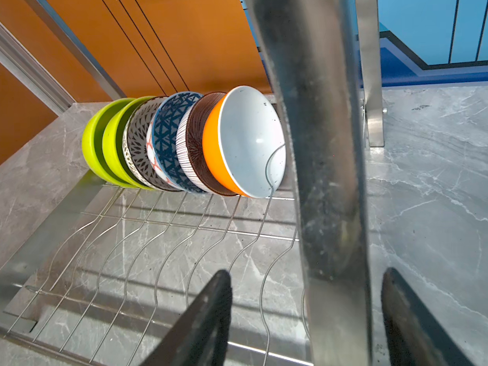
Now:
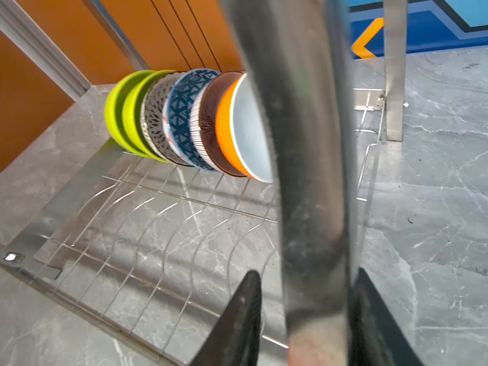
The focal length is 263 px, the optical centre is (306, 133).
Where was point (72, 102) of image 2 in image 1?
[53, 118]
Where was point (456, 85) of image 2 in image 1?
[402, 128]
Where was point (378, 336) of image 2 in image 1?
on the gripper
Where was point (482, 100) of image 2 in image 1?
[423, 147]
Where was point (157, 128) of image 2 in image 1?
moved
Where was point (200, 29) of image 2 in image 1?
[167, 55]
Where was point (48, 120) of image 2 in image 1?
[29, 135]
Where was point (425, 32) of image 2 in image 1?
[383, 67]
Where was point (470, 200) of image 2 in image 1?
[384, 262]
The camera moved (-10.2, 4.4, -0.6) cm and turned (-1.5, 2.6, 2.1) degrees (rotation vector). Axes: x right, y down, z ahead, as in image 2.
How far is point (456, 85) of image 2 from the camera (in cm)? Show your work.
Match in image 1: (402, 128)
Lens distortion: small
Corrected for the turn = (402, 128) rotated by (1.5, -2.6, -2.1) degrees = (388, 118)
Parallax in x = 388 - 456 = -68 px
Pixels from centre = 388 - 306 = 82 px
Depth = (focal length · move right - pixels from centre · move ahead) / parallax = (263 · (-10.2) - 82 · (-0.6)) / (-68) = (-2682.6 - (-49.2)) / (-68) = -2633.4 / (-68) = 38.7 cm
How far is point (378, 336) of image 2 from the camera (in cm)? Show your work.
Match in image 1: it moves with the camera, so can't triangulate
Depth ≈ 6.4 cm
